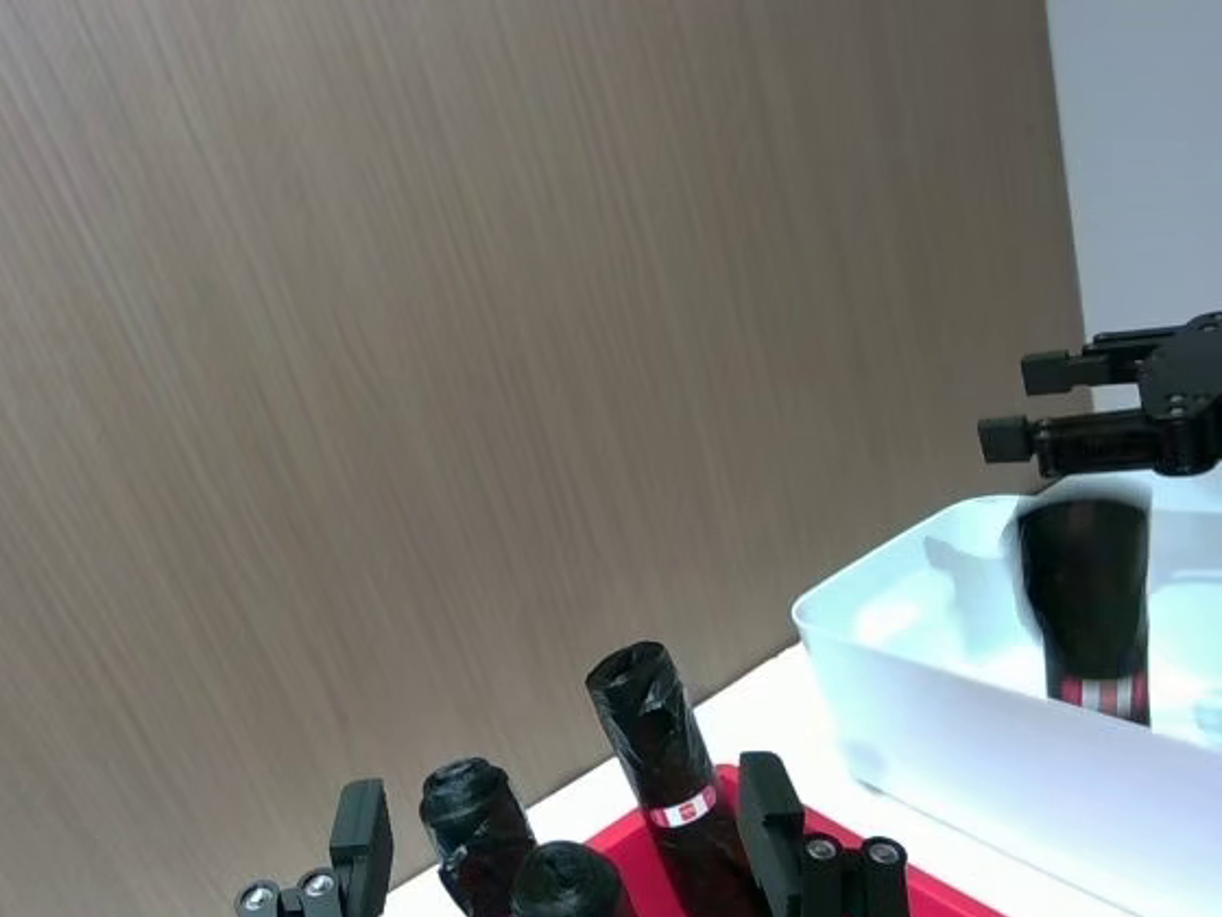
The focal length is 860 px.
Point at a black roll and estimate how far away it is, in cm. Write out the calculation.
Location: (638, 688)
Edge pixels: (647, 816), (718, 788)
Size in pixels = sqrt((718 - 647)^2 + (816 - 788)^2) = 76 px
Real size ≈ 3.7 cm
Depth = focal length * real size / size in pixels = 860 * 3.7 / 76 = 41.9 cm
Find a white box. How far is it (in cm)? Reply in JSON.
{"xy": [919, 638], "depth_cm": 56.7}
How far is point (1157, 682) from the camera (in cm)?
51.2
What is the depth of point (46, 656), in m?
0.47
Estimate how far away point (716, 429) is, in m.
0.64
